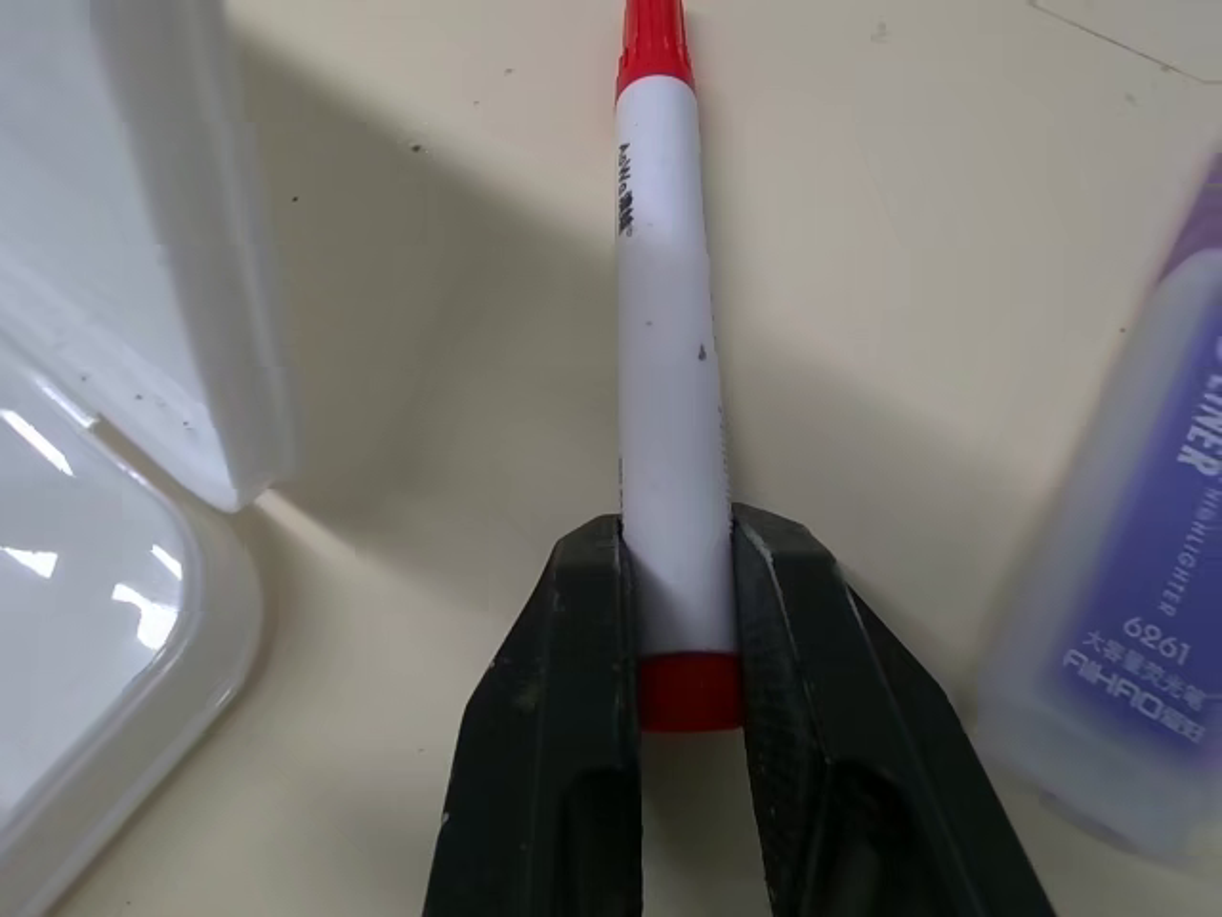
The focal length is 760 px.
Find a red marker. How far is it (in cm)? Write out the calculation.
Pixel: (669, 383)
Opposite edges: (619, 368), (716, 363)
Span in pixels = √((716 − 619)² + (368 − 363)²) = 97 px
Actual span ≈ 1.3 cm
Distance = focal length × actual span / span in pixels = 760 × 1.3 / 97 = 10.2 cm
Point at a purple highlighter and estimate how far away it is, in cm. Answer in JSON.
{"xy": [1144, 593], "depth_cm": 8.8}
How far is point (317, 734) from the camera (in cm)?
9.8
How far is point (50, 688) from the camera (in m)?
0.10
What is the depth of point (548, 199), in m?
0.13
